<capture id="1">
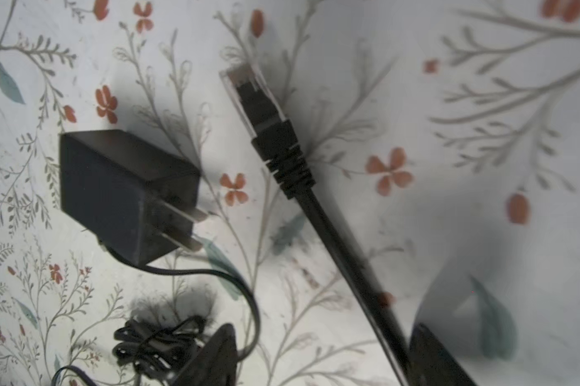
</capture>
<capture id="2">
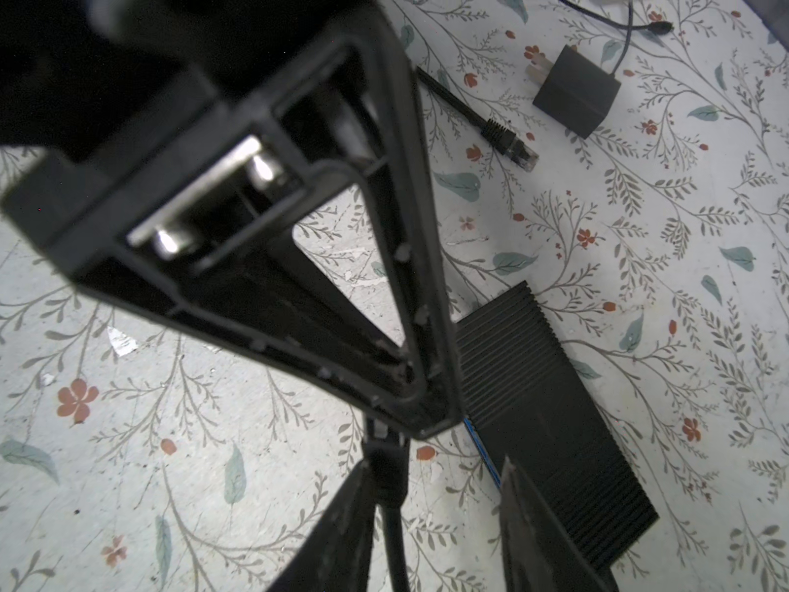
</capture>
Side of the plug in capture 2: right.
